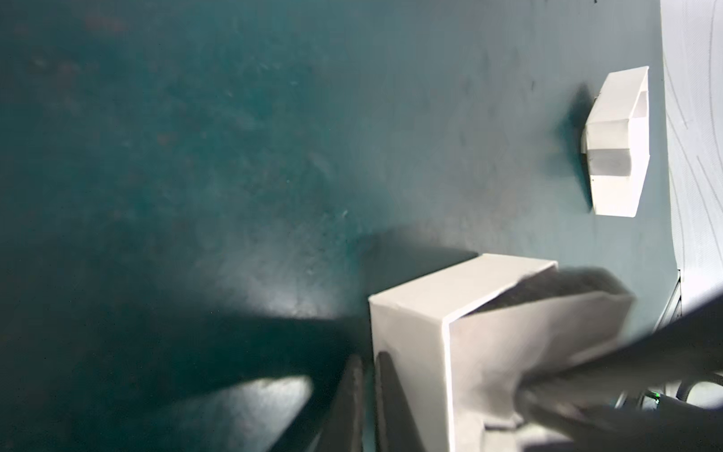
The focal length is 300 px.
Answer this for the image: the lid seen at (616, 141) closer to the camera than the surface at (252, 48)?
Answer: No.
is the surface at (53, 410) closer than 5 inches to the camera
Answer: Yes.
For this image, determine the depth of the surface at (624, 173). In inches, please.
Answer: Its depth is about 8 inches.
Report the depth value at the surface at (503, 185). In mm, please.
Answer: Looks like 154 millimetres.
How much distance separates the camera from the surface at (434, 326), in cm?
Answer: About 8 centimetres.
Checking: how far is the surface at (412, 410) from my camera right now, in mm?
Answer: 90 millimetres.
